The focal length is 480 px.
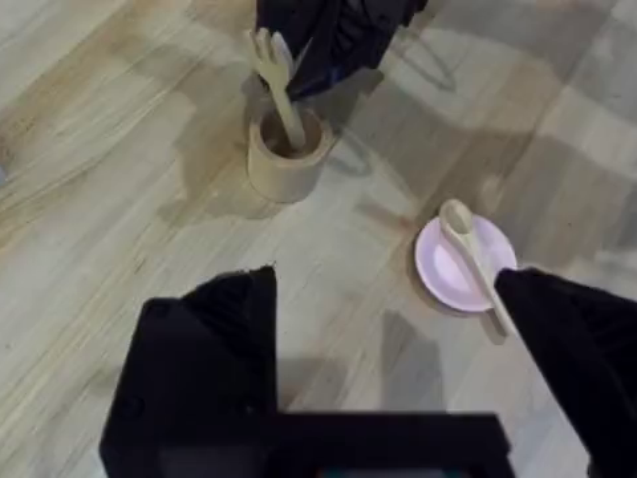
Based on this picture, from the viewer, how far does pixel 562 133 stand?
1.483 feet

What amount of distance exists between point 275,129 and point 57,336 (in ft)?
0.698

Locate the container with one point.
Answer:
(288,157)

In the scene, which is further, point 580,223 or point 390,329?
point 580,223

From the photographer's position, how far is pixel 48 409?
0.303m

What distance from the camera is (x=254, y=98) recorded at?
0.411 m

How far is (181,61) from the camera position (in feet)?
1.352

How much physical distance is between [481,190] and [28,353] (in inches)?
14.46

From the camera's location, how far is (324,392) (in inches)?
13.33

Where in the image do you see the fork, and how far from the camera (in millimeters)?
[280,81], 279 millimeters

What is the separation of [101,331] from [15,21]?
0.933 ft

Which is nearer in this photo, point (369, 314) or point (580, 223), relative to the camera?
point (369, 314)

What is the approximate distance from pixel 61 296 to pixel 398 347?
0.804ft

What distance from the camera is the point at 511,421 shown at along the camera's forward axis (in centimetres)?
35.5

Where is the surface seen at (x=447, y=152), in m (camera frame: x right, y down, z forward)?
(0.110, -0.074, 0.425)

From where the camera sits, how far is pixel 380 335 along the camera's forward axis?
14.17 inches

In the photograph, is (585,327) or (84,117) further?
(84,117)

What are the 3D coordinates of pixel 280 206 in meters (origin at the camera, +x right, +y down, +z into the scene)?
(-0.030, -0.026, 0.381)

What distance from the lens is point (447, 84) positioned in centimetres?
45.0
